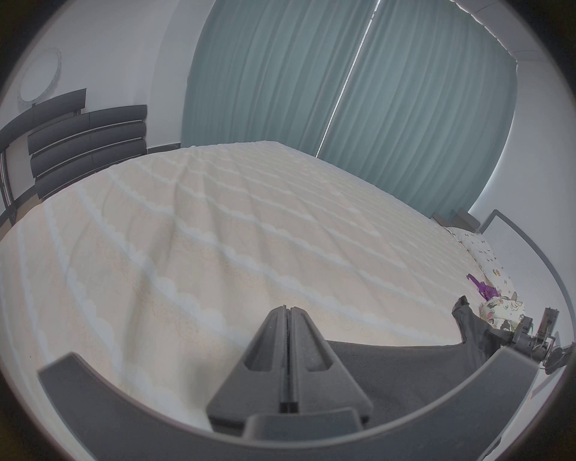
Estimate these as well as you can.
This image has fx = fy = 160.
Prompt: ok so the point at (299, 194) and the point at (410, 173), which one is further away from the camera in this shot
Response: The point at (410, 173).

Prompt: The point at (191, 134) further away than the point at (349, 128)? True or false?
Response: True.

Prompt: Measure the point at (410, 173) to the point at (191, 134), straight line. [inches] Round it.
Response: About 92 inches.

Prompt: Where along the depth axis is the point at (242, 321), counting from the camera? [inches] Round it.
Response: About 5 inches.

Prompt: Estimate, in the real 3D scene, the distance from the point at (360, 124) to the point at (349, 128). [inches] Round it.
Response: About 4 inches.

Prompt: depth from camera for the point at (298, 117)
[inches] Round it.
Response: About 45 inches.

